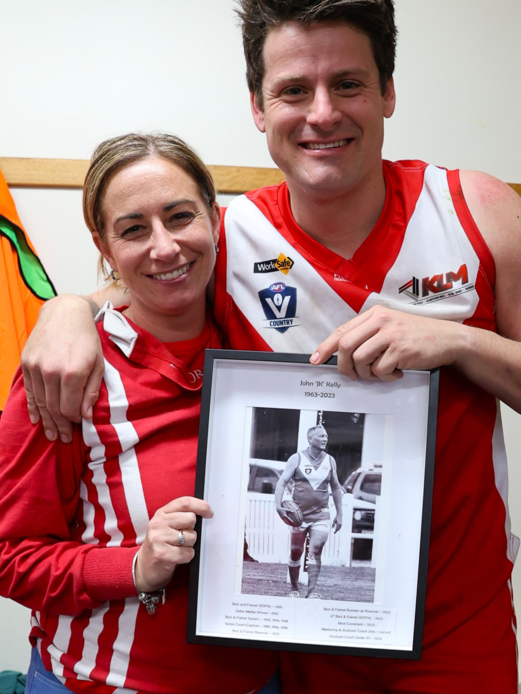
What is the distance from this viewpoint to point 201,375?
111cm

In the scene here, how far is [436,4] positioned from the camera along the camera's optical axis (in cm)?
231

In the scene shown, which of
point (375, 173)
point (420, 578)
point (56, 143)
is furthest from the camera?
point (56, 143)

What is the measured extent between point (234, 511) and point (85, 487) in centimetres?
26

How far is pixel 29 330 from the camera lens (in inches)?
83.8

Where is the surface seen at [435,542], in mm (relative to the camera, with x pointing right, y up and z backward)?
(295, -331, -1079)

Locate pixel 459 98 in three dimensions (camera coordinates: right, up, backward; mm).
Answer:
(715, 892, -2342)

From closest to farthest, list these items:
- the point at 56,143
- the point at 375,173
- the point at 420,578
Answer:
the point at 420,578, the point at 375,173, the point at 56,143

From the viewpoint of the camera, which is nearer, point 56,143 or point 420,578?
point 420,578

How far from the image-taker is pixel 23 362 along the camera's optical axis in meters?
1.04

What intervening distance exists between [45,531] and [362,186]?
77cm

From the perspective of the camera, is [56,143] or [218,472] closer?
[218,472]

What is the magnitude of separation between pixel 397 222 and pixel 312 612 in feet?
2.16

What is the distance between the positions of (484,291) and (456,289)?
53 millimetres

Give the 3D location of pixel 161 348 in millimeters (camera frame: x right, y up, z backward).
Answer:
(-163, -4, -1079)

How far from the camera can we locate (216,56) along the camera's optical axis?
88.4 inches

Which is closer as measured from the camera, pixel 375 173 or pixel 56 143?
pixel 375 173

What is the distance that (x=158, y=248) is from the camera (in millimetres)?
1027

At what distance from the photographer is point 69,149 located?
2.20 meters

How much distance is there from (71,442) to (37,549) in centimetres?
17

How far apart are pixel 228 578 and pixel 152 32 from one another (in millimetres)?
1893

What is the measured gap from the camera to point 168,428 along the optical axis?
1051 millimetres

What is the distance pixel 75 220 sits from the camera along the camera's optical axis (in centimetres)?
222
